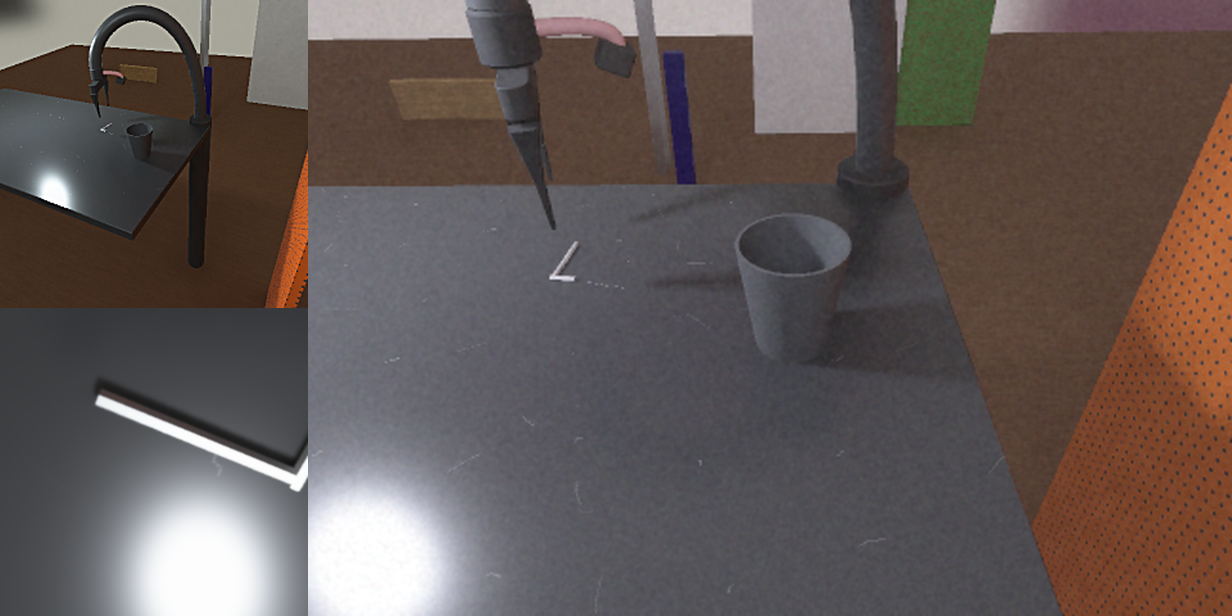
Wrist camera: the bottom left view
Can you tell how far the hex key @ 224,445 is from the camera? Tell me briefly. Roughly 7.7 inches.
Can you tell how far the spot at 83,336 is from the camera? Tell me briefly. Roughly 7.4 inches.
Can you tell how far the spot at 181,512 is from the camera? Tell me briefly. Roughly 8.3 inches.
Can you tell how far the spot at 266,479 is from the camera? Tell me briefly. Roughly 8.1 inches.
Can you tell how far the spot at 276,360 is from the camera? Tell me briefly. Roughly 7.5 inches.
Can you tell how far the spot at 249,413 is from the camera? Tell me briefly. Roughly 7.7 inches.
How big is the depth gap between the spot at 242,591 and the spot at 220,313? Tell me briefly. Depth difference is 1.5 inches.
how far the spot at 242,591 from the hex key @ 224,445
Tell me briefly. approx 2.2 inches
